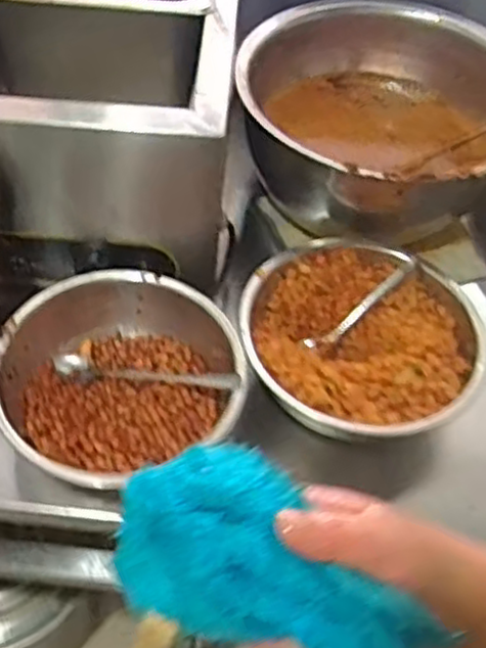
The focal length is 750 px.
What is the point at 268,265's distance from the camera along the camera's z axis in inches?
28.46

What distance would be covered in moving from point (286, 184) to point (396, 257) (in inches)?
5.66

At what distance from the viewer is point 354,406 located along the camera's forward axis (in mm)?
641

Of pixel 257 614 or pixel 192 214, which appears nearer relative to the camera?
pixel 257 614

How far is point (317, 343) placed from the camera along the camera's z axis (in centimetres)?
74.5

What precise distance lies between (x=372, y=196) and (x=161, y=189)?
0.689ft

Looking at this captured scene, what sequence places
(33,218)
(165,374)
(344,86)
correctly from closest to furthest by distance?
1. (165,374)
2. (33,218)
3. (344,86)

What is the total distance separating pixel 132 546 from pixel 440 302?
1.577ft

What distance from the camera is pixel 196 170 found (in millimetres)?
687

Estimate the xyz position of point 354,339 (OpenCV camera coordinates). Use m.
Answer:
(0.106, 0.015, 0.741)

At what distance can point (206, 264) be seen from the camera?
0.729m

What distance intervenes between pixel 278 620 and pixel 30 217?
0.585 metres

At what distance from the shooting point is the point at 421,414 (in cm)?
65.3

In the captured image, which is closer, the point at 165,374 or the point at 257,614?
the point at 257,614

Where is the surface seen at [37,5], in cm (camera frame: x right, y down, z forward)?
(-20.5, -31.8, 72.7)

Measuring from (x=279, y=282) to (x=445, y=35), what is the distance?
37.8cm

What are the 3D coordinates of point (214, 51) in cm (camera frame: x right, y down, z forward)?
(-2.6, -24.1, 65.9)

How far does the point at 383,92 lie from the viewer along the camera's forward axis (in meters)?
0.917

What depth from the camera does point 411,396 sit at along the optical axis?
65.7 cm

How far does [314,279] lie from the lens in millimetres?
744

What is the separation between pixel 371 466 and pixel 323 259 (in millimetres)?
214

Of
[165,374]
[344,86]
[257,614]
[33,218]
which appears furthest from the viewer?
[344,86]

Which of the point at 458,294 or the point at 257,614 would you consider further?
the point at 458,294
